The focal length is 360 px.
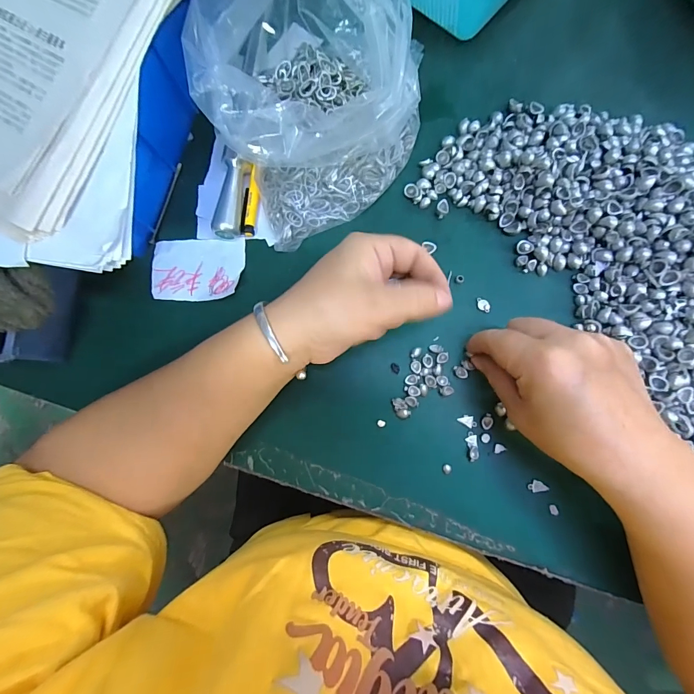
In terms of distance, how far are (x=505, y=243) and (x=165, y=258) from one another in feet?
0.900

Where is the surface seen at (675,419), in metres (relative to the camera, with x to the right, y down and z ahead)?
(0.231, 0.051, 0.253)

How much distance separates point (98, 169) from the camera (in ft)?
0.687

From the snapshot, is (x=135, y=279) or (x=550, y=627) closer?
(x=550, y=627)

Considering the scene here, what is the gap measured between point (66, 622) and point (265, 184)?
0.288 metres

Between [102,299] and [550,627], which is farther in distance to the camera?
[102,299]

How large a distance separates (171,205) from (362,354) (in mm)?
208

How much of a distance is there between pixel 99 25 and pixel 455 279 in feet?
0.887

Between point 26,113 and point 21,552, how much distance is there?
231 millimetres

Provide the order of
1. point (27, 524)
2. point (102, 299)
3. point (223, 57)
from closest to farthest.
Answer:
point (27, 524), point (223, 57), point (102, 299)

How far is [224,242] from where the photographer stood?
0.298 m

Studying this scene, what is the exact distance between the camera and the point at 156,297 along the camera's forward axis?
0.968 feet

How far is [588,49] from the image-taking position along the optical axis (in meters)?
0.307

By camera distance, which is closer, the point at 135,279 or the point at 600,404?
the point at 600,404

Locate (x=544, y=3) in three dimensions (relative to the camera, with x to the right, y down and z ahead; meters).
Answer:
(0.169, -0.294, 0.309)

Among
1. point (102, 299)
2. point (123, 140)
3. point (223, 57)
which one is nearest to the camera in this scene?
point (123, 140)

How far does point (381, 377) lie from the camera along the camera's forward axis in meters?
0.278

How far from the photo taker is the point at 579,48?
0.308 metres

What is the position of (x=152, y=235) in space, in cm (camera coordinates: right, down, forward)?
(-16.0, -9.2, 29.7)

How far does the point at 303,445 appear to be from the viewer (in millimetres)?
277

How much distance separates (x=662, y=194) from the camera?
25.9cm

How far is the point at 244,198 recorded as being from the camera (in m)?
0.296

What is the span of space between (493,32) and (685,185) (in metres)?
0.200
